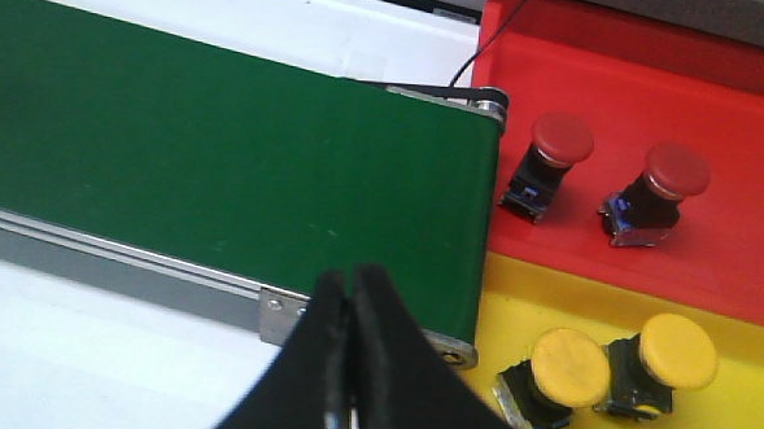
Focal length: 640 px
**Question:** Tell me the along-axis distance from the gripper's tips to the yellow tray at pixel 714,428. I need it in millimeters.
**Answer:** 194 millimeters

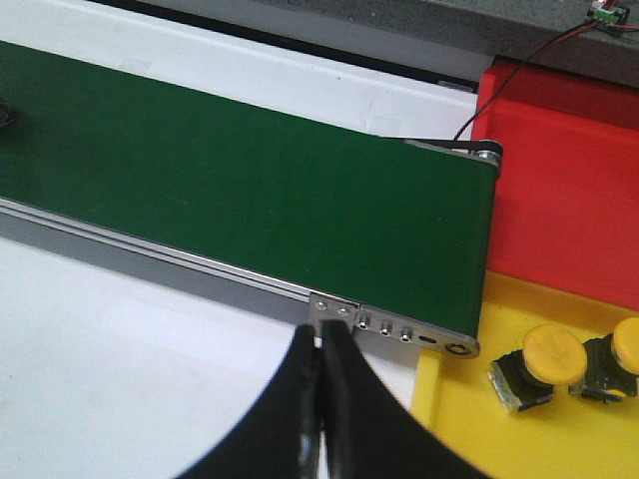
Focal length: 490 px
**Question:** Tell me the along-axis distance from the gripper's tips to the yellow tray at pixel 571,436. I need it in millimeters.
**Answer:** 178 millimeters

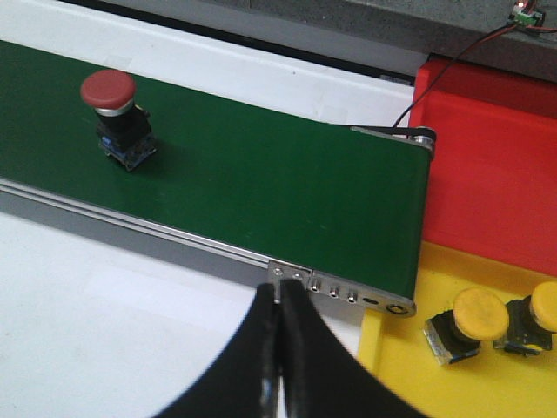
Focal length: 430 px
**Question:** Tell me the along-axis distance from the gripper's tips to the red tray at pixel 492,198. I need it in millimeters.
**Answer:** 323 millimeters

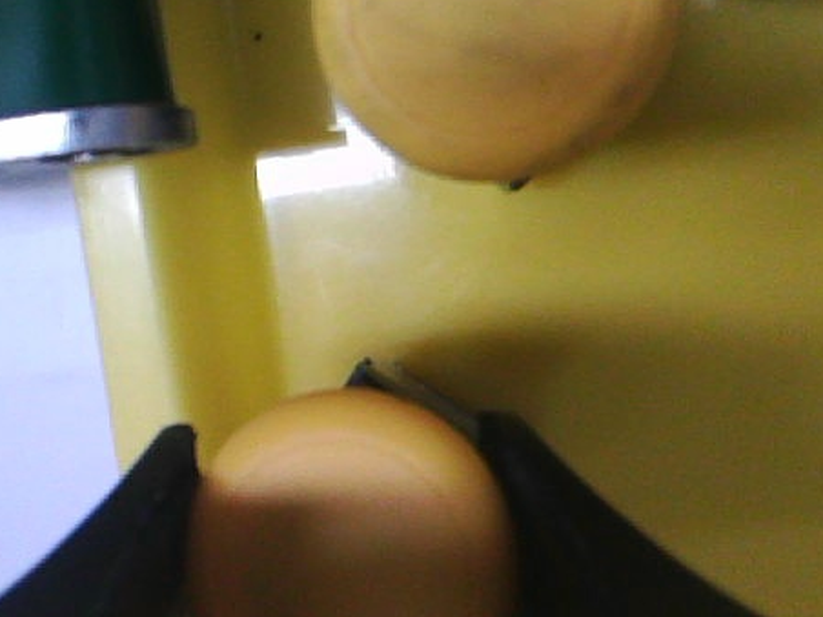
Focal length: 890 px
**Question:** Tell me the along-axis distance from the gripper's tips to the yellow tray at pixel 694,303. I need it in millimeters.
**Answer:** 55 millimeters

